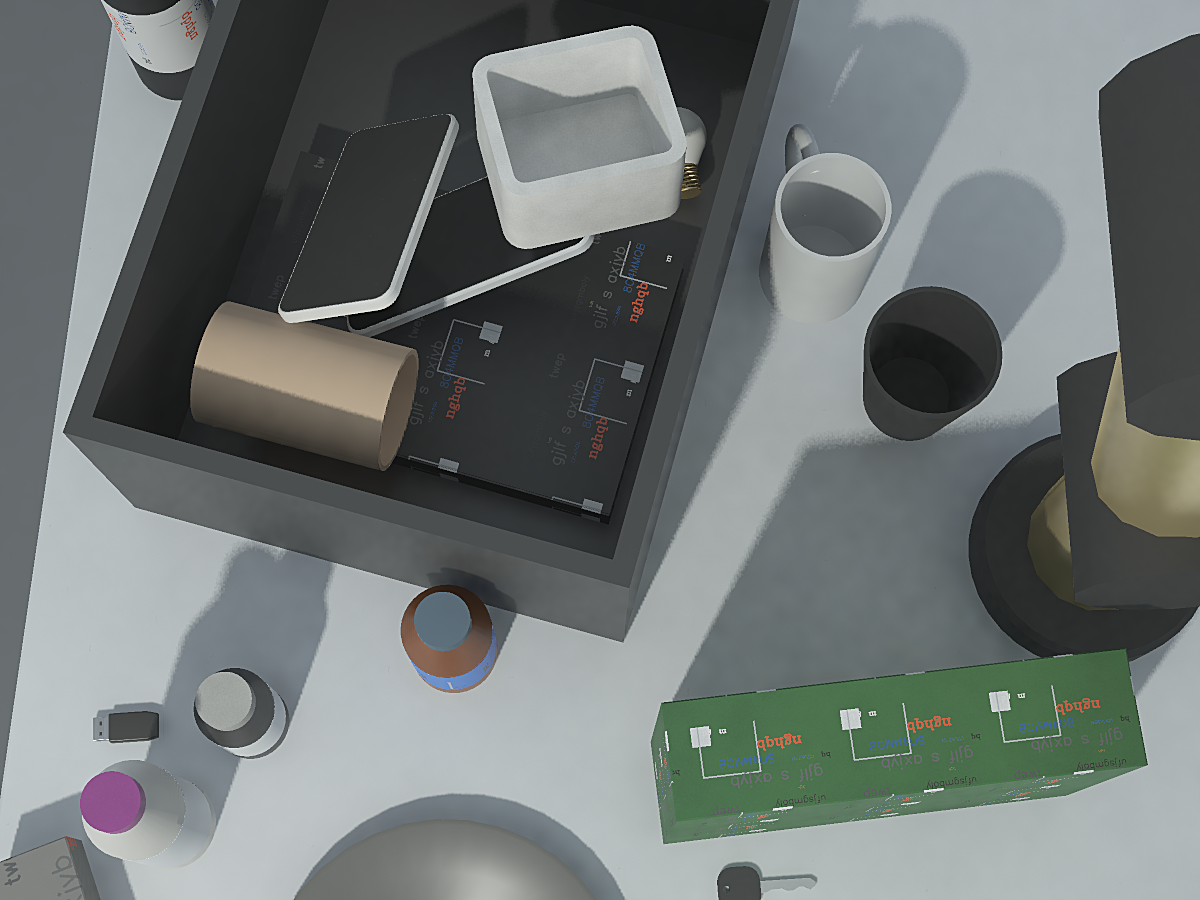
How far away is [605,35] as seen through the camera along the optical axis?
109.8cm

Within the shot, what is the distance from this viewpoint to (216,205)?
3.756ft

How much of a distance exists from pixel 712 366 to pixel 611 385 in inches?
2.75

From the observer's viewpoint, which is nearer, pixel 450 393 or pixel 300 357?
pixel 300 357

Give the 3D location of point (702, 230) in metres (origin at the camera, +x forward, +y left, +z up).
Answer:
(1.232, -0.063, 0.135)

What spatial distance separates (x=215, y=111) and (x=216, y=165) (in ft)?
0.13

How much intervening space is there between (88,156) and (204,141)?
0.93 m

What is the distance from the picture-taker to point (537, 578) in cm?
104.9

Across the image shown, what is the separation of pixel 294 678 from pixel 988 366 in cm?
43.6

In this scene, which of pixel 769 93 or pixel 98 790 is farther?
pixel 769 93

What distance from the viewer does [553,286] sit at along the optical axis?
3.927 feet

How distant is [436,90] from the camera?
1.25m

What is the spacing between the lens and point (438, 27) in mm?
1265

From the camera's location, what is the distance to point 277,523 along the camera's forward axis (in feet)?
3.63

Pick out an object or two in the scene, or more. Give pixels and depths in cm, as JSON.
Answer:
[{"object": "cup", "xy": [928, 361], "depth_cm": 120.8}, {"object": "bin", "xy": [576, 130], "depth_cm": 114.2}]

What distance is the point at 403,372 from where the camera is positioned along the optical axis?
3.692ft

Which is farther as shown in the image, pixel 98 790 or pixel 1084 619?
pixel 1084 619

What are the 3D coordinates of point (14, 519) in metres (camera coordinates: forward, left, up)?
(1.875, 0.547, -0.065)
